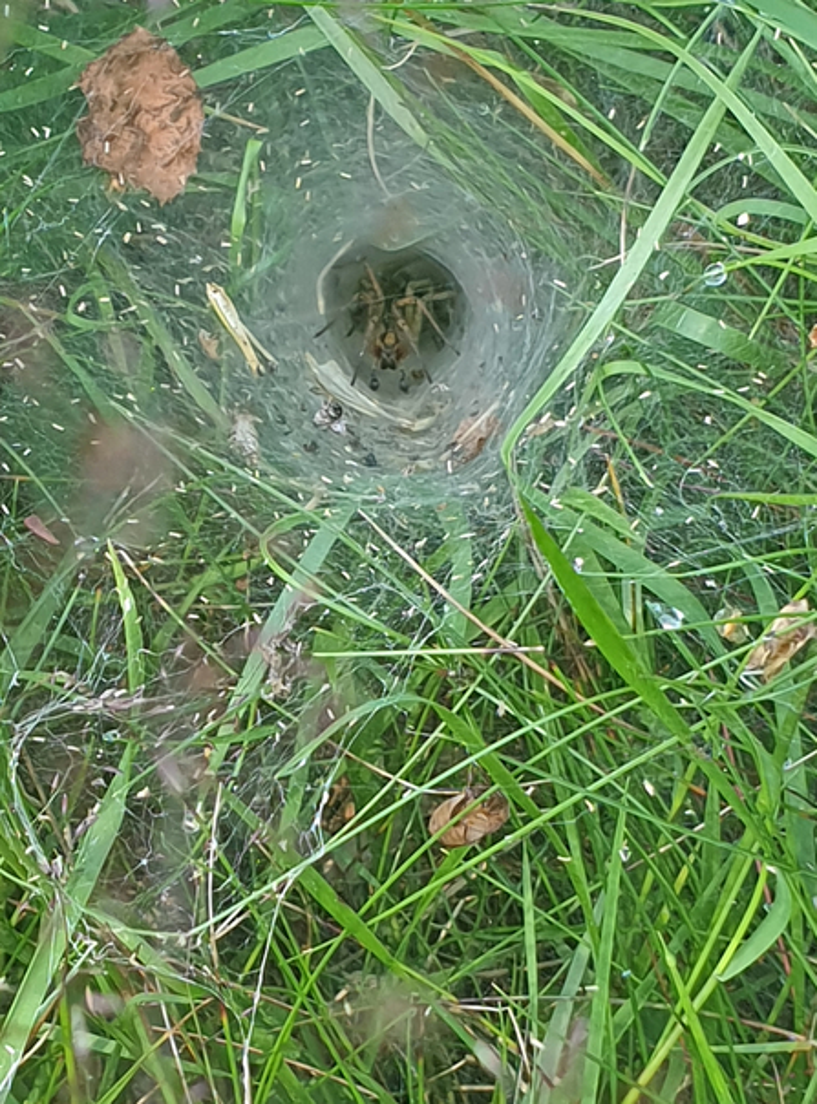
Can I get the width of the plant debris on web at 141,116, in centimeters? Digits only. 2
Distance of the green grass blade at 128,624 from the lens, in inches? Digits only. 8
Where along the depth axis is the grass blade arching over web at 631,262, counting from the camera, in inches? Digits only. 8
